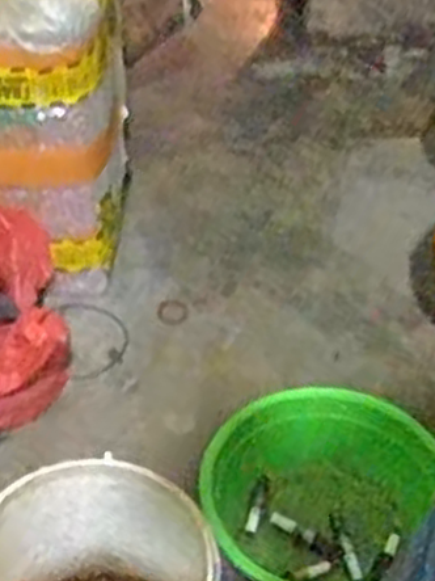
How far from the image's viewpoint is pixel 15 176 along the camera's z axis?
1009 millimetres

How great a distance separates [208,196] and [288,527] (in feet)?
1.737

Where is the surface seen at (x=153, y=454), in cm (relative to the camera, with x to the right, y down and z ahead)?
(-6.8, 17.5, 103.1)

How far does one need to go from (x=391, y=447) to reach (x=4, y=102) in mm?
493

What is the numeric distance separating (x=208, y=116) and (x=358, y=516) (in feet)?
2.133

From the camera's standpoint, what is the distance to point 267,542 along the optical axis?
905 millimetres

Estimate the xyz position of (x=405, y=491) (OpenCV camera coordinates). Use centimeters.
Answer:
(17.8, 19.1, 93.2)

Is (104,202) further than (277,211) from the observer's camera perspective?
No

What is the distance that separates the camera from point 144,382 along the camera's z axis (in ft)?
3.486

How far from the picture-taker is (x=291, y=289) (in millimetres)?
1153

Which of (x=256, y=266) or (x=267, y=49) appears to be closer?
(x=256, y=266)

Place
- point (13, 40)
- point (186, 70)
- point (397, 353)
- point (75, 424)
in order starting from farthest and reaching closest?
point (186, 70) > point (397, 353) > point (75, 424) > point (13, 40)

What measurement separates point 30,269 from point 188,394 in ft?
0.727

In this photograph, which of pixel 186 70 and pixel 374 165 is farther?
pixel 186 70

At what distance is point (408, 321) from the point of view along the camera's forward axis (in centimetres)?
112.2

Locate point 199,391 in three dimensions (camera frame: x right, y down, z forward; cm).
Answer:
(-2.0, 11.1, 107.1)

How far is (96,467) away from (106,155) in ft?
1.359

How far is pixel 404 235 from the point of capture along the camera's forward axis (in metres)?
1.228

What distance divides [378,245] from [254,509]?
1.445 ft

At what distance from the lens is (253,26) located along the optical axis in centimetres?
166.7

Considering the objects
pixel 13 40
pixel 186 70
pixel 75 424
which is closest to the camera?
pixel 13 40

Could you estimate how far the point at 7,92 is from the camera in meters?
0.927

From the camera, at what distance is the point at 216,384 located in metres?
1.080
